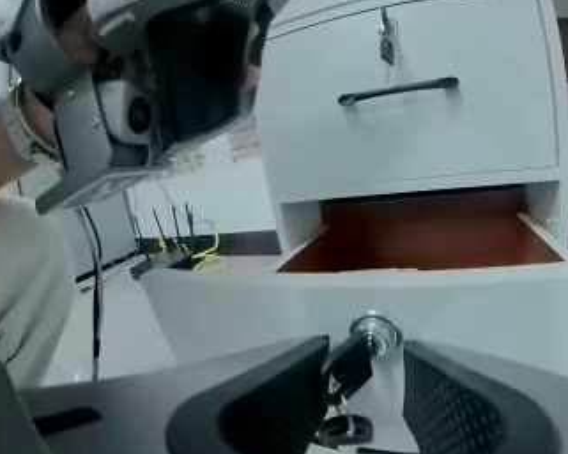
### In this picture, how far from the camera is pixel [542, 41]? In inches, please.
5.2in.

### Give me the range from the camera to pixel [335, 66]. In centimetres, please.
24.3cm.

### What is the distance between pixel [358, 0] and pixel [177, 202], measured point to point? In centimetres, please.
114.0cm.

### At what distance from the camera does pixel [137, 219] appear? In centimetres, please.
139.9cm.

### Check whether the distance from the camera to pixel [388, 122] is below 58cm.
Yes.

